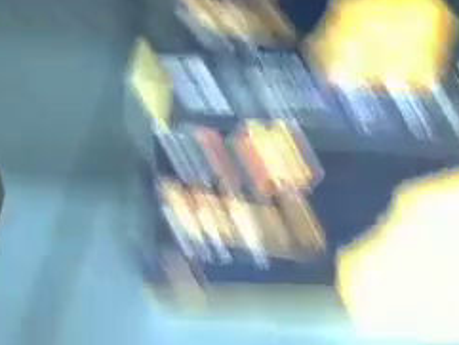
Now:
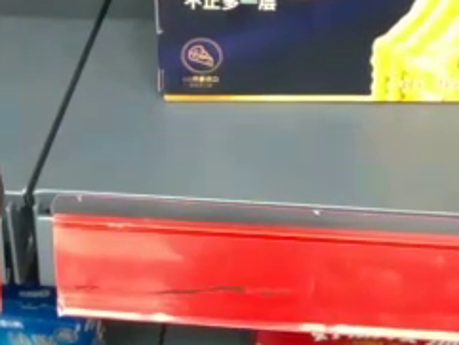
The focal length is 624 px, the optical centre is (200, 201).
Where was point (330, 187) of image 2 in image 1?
out of view
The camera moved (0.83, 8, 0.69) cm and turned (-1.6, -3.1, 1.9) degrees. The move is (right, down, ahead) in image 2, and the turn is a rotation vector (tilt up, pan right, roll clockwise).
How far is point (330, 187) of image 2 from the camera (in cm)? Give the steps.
In image 1: out of view, so can't triangulate
Depth by eye ≈ 23.6 cm
